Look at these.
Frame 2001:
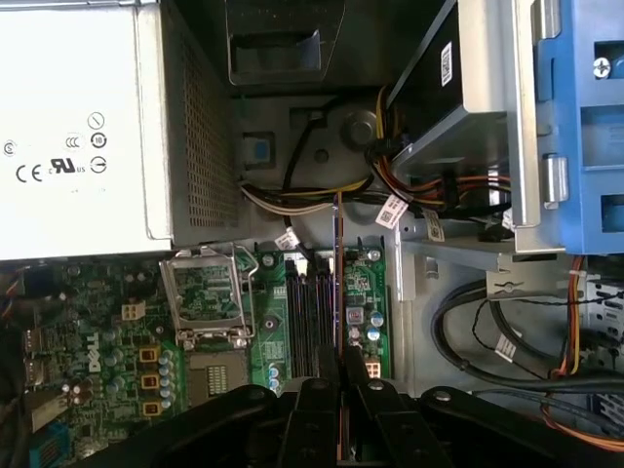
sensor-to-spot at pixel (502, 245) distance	0.15 metres
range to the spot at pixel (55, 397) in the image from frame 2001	0.25 metres
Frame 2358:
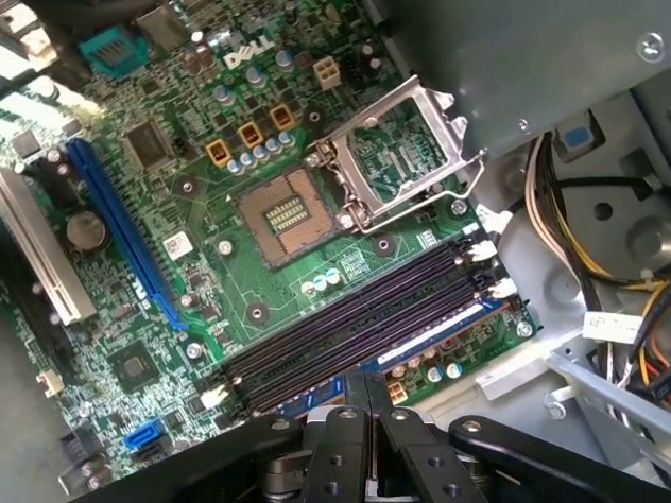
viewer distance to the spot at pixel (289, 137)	0.21 metres
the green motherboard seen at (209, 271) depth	0.22 metres
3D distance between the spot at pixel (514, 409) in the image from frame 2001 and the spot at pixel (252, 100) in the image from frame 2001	0.29 metres
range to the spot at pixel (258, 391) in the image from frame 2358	0.21 metres
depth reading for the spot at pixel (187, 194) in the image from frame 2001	0.14 metres
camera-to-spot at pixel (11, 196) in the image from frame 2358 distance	0.21 metres
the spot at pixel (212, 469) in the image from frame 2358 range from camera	0.09 metres
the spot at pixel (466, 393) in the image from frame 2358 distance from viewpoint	0.23 metres
